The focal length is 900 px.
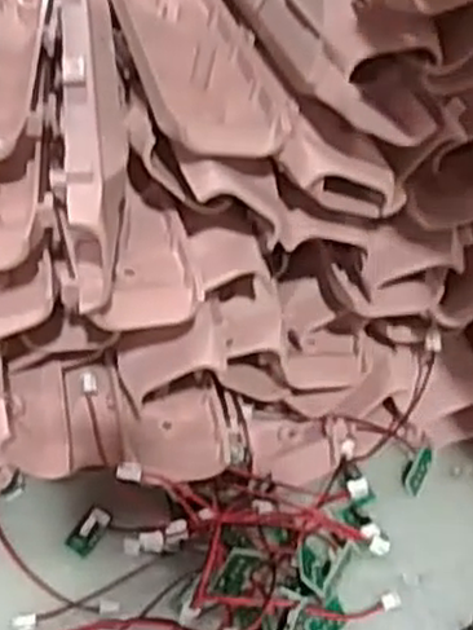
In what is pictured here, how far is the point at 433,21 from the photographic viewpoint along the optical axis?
0.375 m

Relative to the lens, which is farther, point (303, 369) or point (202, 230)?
point (303, 369)

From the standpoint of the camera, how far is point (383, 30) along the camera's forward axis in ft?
1.241

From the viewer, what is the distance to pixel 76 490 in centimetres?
49.5

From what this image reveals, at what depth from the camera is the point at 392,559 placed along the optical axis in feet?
1.571

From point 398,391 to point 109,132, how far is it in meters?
0.231

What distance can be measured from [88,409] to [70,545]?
0.072 metres

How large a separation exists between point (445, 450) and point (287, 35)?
10.45 inches

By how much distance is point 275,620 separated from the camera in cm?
43.5

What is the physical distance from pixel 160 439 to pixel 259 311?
0.083 m

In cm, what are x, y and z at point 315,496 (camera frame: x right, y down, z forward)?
(4.3, 9.6, 49.1)

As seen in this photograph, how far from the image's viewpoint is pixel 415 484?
507mm

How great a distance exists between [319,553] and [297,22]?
10.39 inches

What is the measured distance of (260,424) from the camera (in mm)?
534

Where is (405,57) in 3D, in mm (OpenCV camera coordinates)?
(74, -114, 391)

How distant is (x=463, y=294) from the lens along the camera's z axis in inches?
17.63

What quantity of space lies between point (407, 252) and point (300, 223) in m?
0.062

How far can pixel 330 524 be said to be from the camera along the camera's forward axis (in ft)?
1.546

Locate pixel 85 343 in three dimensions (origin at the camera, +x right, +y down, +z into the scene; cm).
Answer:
(-7.0, 1.3, 42.2)
